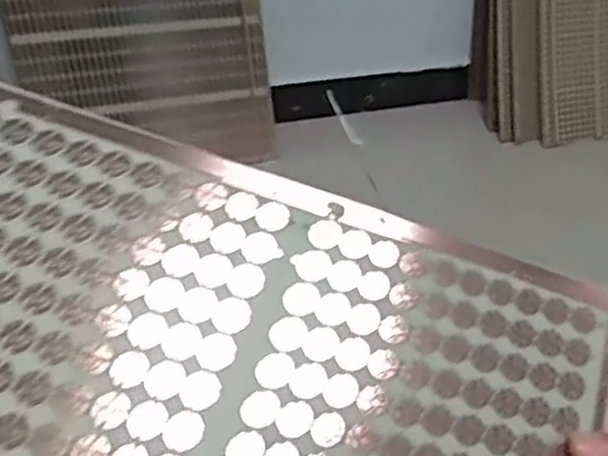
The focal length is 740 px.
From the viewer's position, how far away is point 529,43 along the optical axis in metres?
1.501

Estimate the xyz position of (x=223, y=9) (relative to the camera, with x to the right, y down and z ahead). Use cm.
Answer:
(-14.6, -41.8, 145.3)

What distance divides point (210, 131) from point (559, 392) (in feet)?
4.442

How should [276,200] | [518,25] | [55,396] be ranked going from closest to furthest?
[55,396]
[276,200]
[518,25]

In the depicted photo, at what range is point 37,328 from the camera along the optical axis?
0.297 metres

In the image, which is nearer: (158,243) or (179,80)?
(158,243)

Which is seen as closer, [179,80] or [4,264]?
[4,264]

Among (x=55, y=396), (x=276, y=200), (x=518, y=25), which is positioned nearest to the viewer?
(x=55, y=396)

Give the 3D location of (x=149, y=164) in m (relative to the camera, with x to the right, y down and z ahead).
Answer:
(-0.060, -0.027, 0.322)

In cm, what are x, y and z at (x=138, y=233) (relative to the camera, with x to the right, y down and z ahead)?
(-6.2, 0.1, 31.2)

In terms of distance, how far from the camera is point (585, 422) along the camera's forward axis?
292 mm

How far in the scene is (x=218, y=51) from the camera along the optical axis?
1502mm

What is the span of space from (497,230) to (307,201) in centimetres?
149.4

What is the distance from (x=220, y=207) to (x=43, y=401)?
0.091m

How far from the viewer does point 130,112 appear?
4.994 feet

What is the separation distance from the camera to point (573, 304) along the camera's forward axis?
0.308 m

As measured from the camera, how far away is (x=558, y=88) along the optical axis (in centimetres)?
155.6

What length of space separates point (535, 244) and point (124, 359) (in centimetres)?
155.0

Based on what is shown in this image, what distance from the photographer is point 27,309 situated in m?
0.299

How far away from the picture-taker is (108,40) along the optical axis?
1475mm

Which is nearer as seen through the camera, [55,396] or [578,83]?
[55,396]

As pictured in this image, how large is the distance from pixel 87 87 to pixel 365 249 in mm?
1297

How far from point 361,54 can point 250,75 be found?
1.440m
